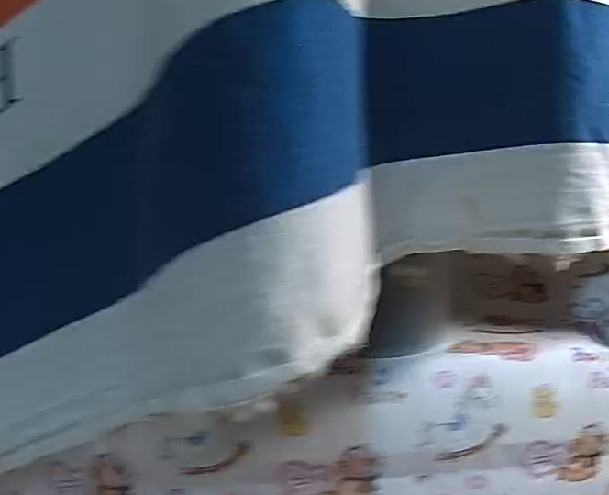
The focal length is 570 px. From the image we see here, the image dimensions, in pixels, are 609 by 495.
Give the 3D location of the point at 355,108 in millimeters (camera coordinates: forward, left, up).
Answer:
(194, -16, 49)

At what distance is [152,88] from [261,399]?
0.110 m

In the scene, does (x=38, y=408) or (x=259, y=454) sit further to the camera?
(x=259, y=454)

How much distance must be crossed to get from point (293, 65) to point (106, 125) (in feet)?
0.259

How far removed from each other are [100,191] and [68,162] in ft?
0.069

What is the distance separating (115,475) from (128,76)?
195 millimetres

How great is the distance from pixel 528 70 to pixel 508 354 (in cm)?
14.8

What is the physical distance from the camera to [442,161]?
237 millimetres

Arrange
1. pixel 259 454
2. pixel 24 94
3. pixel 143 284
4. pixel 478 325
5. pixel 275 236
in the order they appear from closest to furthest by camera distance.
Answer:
pixel 275 236 → pixel 143 284 → pixel 24 94 → pixel 259 454 → pixel 478 325

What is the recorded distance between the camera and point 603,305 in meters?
0.354

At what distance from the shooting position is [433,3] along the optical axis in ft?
0.745

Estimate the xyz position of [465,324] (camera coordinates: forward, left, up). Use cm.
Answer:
(33.7, -9.9, -4.7)

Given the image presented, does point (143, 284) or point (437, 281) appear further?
point (437, 281)

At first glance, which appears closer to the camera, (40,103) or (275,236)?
(275,236)

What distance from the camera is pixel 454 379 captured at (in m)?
0.270

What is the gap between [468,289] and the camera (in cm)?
37.4

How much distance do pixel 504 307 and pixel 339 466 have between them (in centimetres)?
16.4

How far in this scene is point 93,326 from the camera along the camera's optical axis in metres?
0.205

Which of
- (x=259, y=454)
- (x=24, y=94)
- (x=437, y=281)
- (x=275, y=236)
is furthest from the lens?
(x=437, y=281)

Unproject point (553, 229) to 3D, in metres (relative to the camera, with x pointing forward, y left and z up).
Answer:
(0.211, -0.098, 0.010)

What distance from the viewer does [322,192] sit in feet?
0.553

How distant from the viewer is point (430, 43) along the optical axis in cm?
22.9

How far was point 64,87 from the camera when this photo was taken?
0.678 ft
